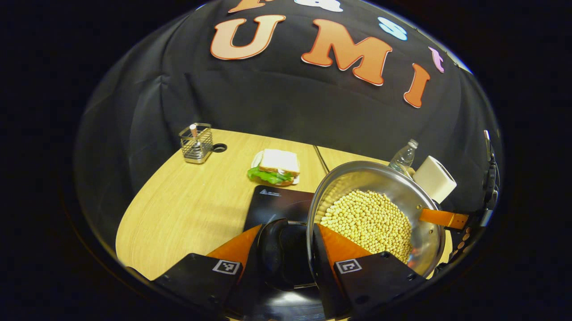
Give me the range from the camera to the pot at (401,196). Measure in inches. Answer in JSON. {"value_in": 9}
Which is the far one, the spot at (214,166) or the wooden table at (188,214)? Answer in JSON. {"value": "spot at (214,166)"}
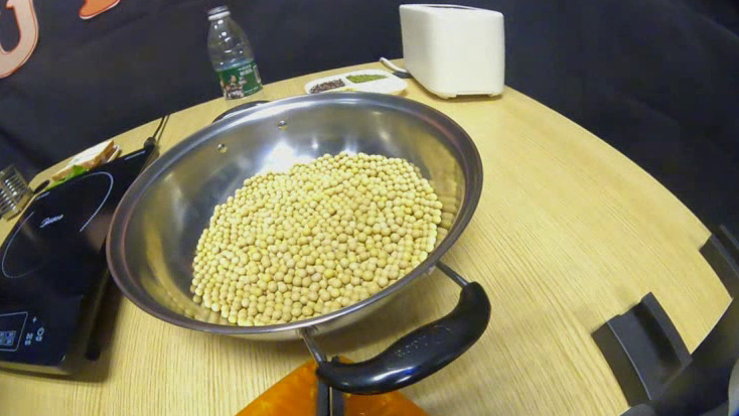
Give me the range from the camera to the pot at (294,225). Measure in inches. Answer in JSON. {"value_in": 9}
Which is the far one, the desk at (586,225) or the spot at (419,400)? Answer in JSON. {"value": "desk at (586,225)"}
